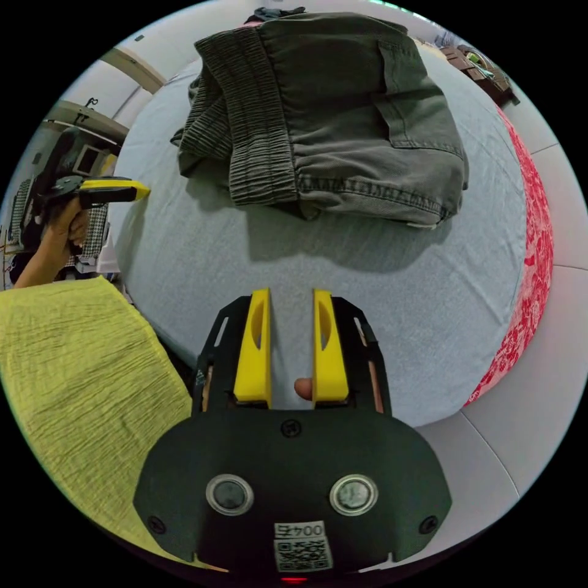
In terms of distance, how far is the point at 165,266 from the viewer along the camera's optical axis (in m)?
0.348

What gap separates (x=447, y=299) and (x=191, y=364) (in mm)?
644

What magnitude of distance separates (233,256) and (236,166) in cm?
16.9

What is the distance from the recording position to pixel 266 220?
0.996 ft

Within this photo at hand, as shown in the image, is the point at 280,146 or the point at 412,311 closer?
the point at 280,146

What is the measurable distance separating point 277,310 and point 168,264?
298 millimetres

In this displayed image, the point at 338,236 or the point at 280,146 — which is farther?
the point at 338,236

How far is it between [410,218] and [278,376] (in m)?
0.388

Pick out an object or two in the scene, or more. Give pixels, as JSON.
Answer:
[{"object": "red patterned cover", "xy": [533, 269]}]

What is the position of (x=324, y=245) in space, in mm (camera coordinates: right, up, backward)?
(53, 97, -300)

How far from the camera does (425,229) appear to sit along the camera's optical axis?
0.888 feet

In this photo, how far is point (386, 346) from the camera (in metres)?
0.317

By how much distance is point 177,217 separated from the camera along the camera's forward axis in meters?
0.323

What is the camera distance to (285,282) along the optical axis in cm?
32.0

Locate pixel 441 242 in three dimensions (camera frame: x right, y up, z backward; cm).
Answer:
(30.5, 11.8, -26.9)

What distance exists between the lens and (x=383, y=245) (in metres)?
0.288

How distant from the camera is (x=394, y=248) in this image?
286 millimetres
